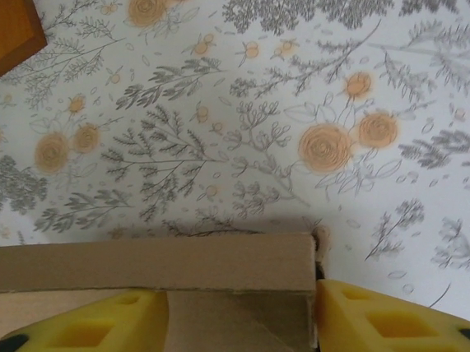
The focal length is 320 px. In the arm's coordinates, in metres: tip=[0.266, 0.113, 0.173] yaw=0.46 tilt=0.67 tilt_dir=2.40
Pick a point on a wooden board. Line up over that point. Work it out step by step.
Wooden board: at (6, 30)
Going straight down, the gripper lands at: (297, 256)
Offset right in the picture ≈ -0.281 m
Offset up in the picture ≈ 0.232 m
Picture right, in the arm's axes = (cos(yaw), sin(yaw)) = (cos(0.46), sin(0.46)) = (0.896, 0.444)
Picture up, in the arm's axes = (-sin(yaw), cos(yaw)) = (-0.444, 0.896)
Move = offset right × picture right + offset up × picture up = -0.281 × (0.896, 0.444) + 0.232 × (-0.444, 0.896) = (-0.355, 0.083) m
Goal = tip + move = (0.266, 0.113) + (-0.355, 0.083) = (-0.089, 0.196) m
Distance to move = √((-0.355)² + 0.083²) = 0.365 m
Lined up already (within 0.02 m)? 0.365 ≥ 0.02, so no
